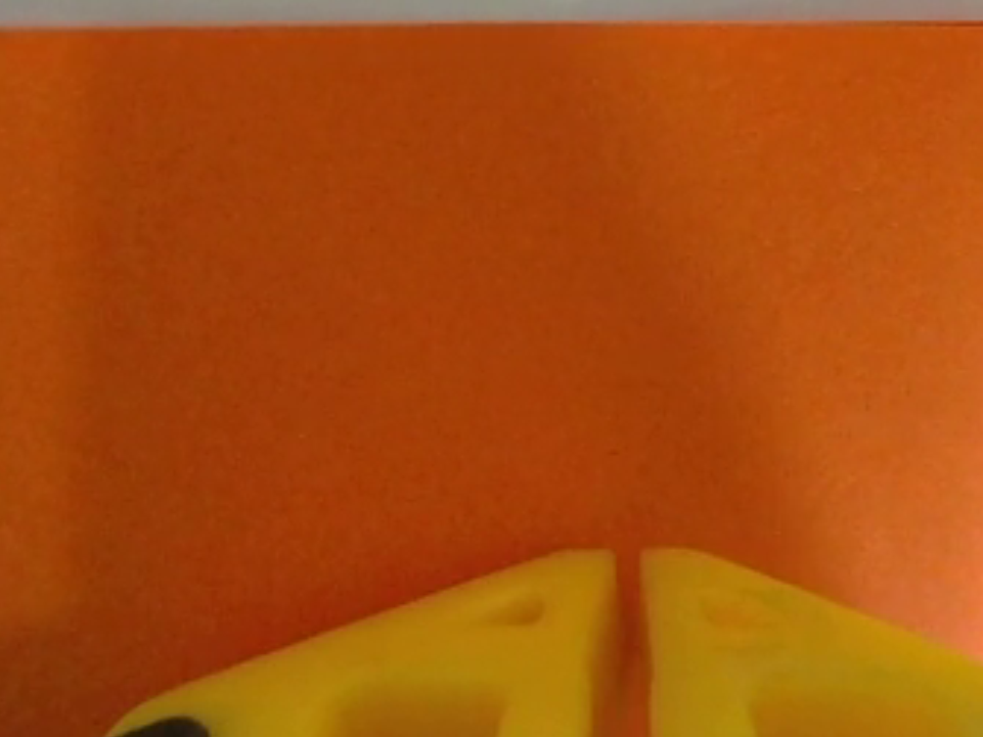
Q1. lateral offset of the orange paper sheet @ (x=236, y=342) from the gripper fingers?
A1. About 0.023 meters left, I think.

